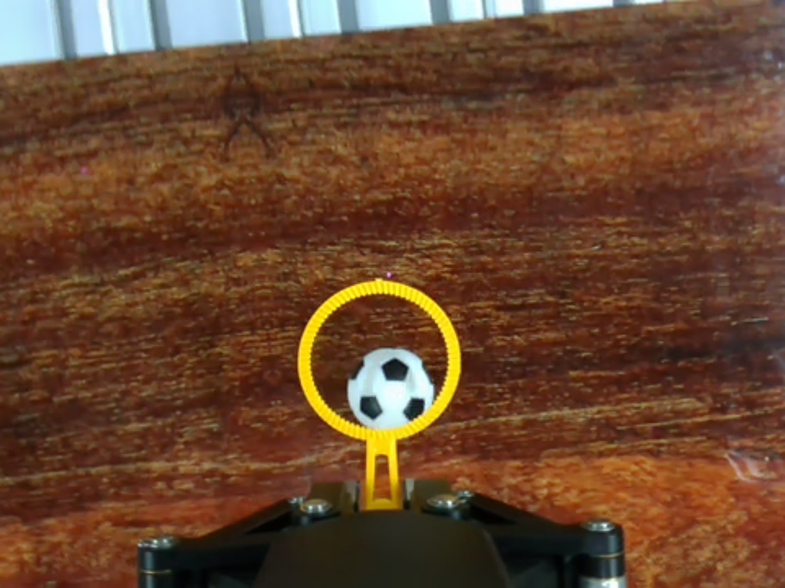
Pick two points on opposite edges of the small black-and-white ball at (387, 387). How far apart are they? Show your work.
Actual span ≈ 3.3 cm
Opposite edges: (350, 407), (423, 370)
Span in pixels = √((423 - 350)² + (407 - 370)²) = 82 px
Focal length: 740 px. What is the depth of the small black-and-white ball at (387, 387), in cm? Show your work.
Distance from the camera = focal length × actual span / span in pixels = 740 × 3.3 / 82 = 29.8 cm
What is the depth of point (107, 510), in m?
0.318
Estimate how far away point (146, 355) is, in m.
0.316
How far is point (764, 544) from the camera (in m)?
0.331
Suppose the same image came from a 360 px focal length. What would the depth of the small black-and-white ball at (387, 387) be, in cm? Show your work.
Distance from the camera = focal length × actual span / span in pixels = 360 × 3.3 / 82 = 14.5 cm
